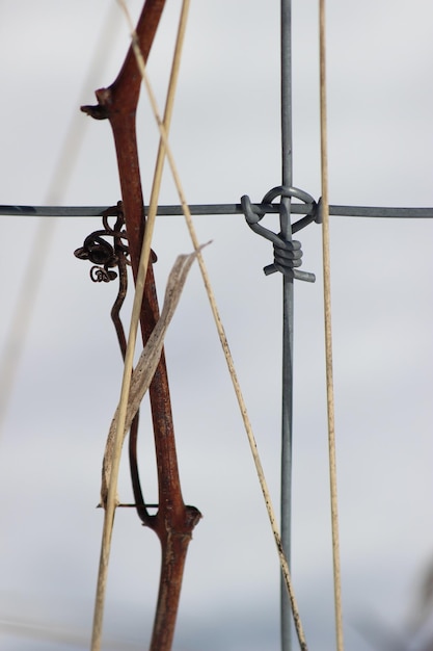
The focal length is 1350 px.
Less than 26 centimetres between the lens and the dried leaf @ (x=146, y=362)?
No

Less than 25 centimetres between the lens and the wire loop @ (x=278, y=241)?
No

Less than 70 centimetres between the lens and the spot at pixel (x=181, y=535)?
Yes

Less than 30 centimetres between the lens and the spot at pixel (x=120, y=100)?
No

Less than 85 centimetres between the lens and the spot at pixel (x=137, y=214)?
Yes

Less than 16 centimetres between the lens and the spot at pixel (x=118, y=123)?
No

